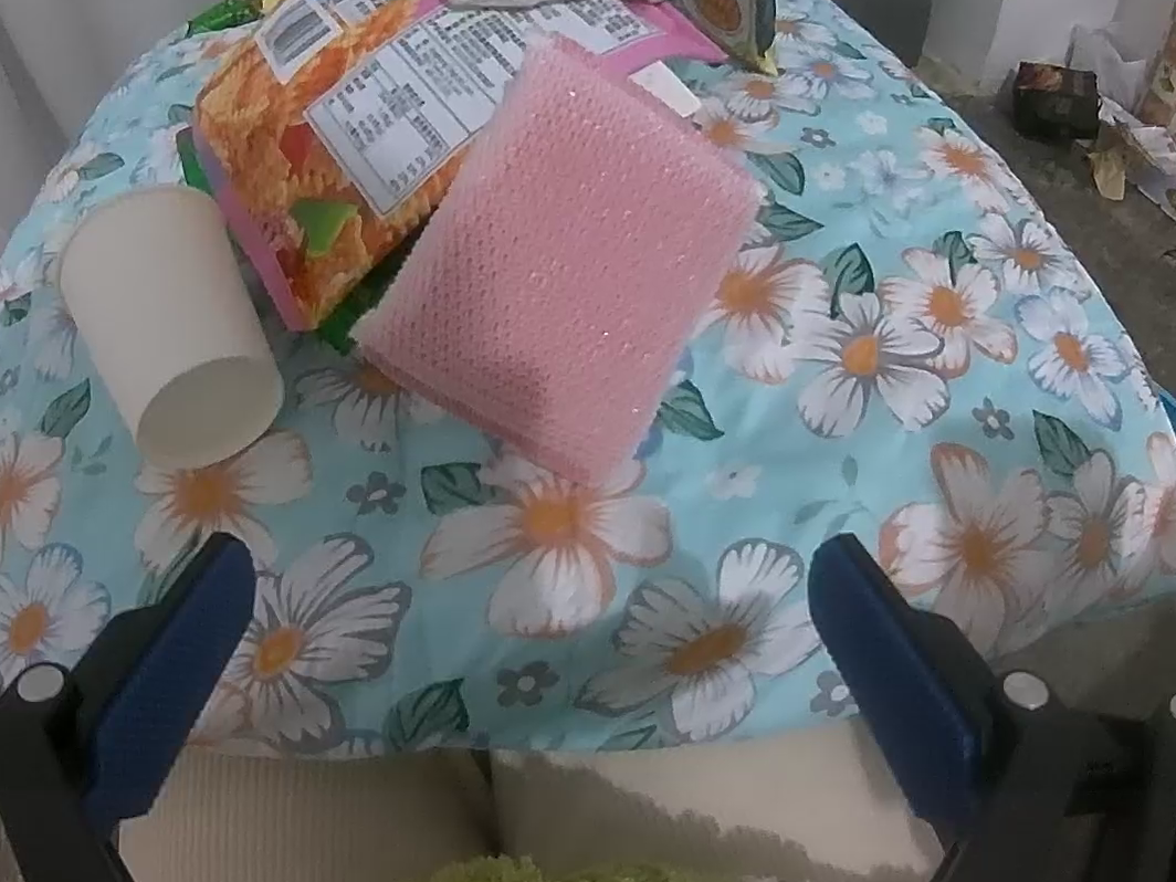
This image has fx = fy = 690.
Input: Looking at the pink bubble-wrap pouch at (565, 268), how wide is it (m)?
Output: 0.081 meters
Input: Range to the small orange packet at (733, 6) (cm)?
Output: 33.5 centimeters
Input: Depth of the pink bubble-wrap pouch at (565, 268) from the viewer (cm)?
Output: 18.5 centimeters
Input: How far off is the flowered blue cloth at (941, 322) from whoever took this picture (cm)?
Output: 23.1 centimeters
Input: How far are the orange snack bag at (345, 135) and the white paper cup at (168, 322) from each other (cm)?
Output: 8.8 centimeters
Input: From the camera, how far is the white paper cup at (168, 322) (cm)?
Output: 19.1 centimeters
